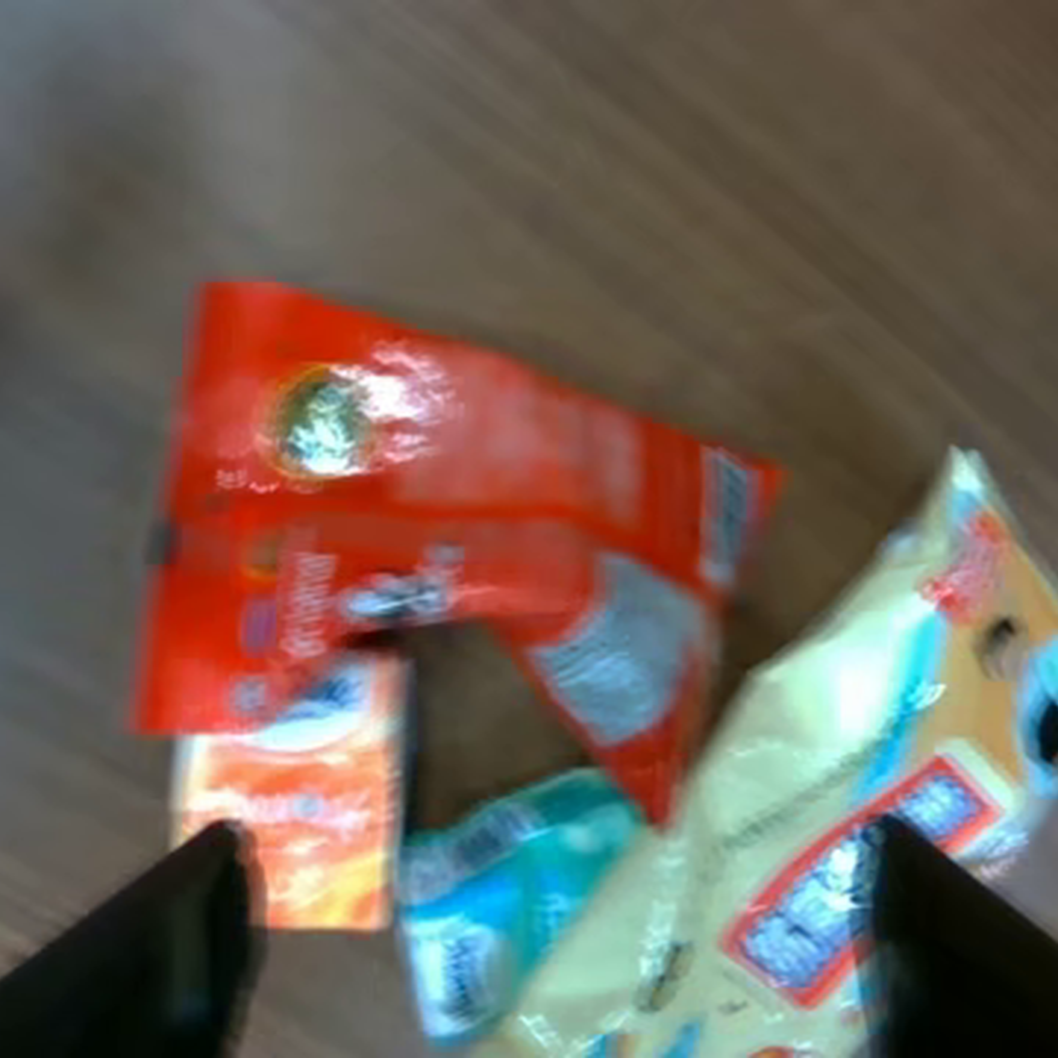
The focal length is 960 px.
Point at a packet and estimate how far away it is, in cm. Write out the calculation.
Location: (301, 780)
Edge pixels: (174, 783), (397, 793)
Size in pixels = √((397 − 174)² + (793 − 783)²) = 223 px
True size ≈ 5.5 cm
Depth = focal length × true size / size in pixels = 960 × 5.5 / 223 = 23.7 cm
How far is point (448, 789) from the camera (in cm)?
27.7
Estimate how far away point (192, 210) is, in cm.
24.0
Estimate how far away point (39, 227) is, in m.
0.232
